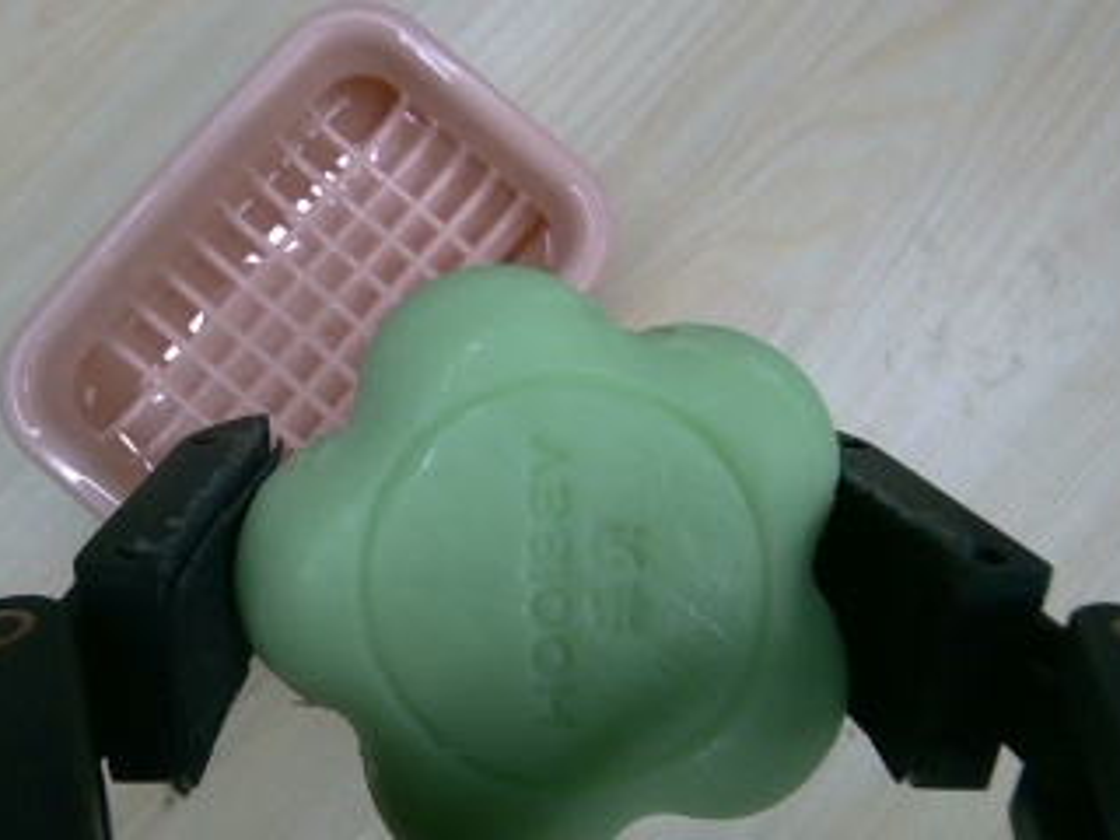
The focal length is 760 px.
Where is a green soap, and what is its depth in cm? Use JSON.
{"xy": [526, 589], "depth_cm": 7.3}
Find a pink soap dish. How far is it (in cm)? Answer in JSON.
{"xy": [365, 176], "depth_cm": 17.7}
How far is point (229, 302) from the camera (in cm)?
17.4
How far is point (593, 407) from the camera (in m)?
0.072
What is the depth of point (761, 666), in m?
0.076
